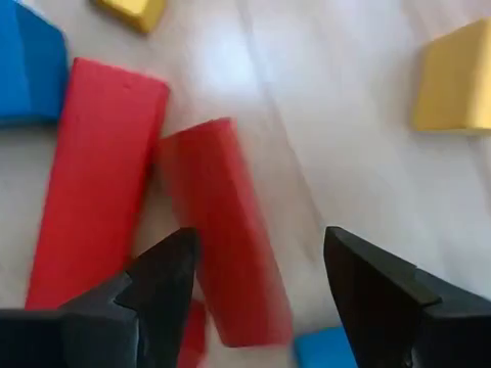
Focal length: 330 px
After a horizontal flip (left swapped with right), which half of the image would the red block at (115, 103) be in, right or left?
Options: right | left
right
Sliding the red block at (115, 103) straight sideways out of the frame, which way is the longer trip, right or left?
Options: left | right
right
